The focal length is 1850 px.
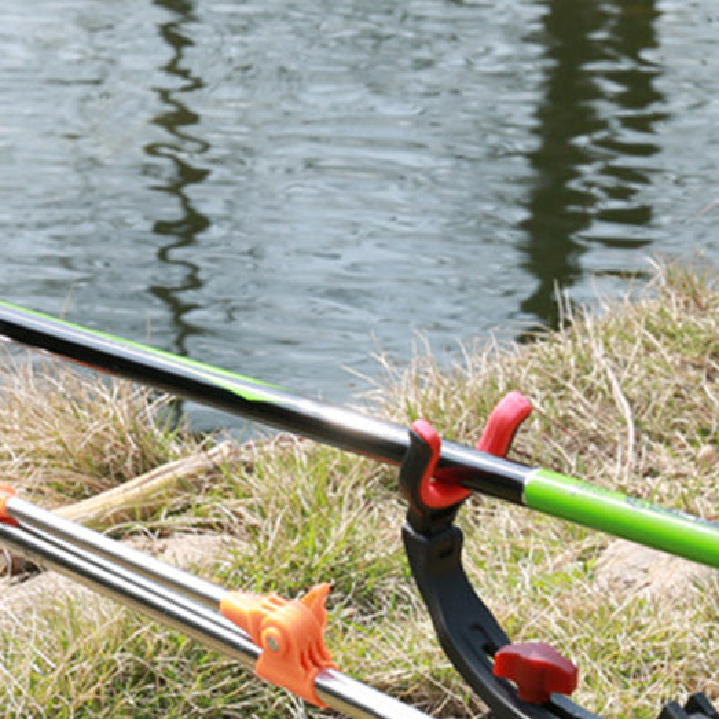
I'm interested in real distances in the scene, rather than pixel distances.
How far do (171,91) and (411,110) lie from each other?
122 centimetres

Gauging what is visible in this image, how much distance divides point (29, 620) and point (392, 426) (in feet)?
5.64

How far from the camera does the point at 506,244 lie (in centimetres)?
762

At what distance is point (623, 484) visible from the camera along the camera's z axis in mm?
4501

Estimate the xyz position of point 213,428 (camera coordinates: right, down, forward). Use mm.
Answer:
(-469, 222, 5979)

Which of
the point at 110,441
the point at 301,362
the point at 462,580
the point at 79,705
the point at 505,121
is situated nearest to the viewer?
the point at 462,580

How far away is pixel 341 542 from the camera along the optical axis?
3933 millimetres

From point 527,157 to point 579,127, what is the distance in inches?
22.5

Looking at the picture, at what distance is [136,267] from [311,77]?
2.51 m

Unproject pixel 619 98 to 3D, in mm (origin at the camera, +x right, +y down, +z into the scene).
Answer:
(1329, -1333, 9506)

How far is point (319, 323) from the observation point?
22.5ft

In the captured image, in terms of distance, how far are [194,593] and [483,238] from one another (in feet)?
17.9

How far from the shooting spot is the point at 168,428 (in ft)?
17.4

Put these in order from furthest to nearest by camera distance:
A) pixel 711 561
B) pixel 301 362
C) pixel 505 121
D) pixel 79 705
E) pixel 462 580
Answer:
1. pixel 505 121
2. pixel 301 362
3. pixel 79 705
4. pixel 462 580
5. pixel 711 561

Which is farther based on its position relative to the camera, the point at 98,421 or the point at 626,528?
the point at 98,421

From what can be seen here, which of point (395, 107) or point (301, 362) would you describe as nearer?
point (301, 362)

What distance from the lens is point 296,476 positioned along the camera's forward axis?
4246 millimetres

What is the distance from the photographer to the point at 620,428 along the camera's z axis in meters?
4.81

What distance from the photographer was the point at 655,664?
3319mm

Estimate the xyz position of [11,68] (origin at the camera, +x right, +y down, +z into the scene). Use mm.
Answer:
(-1765, -1477, 9580)

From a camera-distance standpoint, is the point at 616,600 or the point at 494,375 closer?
the point at 616,600

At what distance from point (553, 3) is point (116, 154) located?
3.65m

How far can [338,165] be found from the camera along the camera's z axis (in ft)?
27.5
